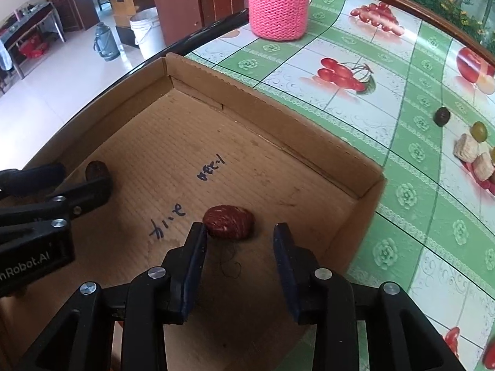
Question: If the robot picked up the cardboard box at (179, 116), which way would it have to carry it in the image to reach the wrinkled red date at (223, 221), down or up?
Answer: down

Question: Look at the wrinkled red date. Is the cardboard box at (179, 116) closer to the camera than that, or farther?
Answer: farther

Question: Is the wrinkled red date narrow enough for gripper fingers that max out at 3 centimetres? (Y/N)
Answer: Y

